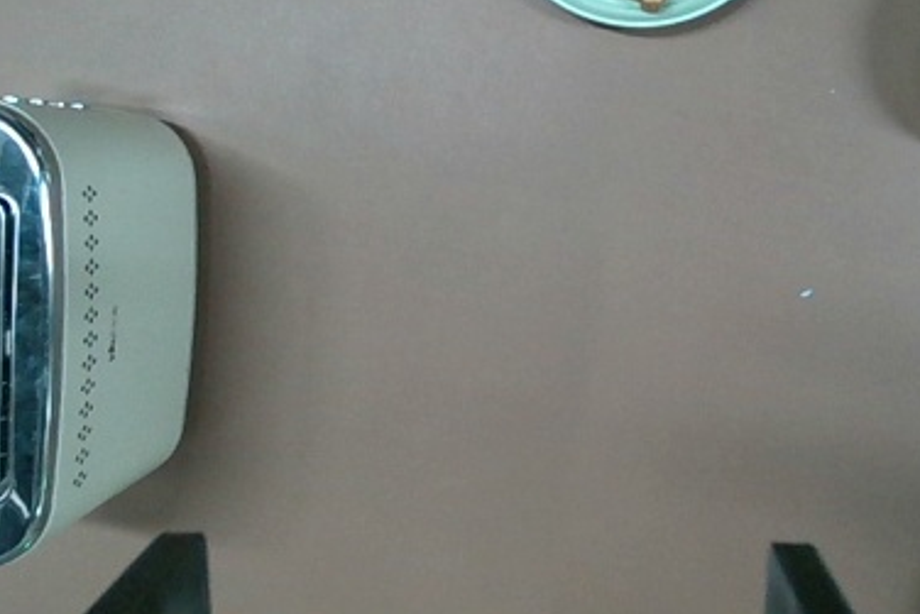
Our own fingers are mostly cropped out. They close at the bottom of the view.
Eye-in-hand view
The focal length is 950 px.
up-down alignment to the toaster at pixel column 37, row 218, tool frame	4.3 centimetres up.
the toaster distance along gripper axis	31.8 centimetres.
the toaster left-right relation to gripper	Left.
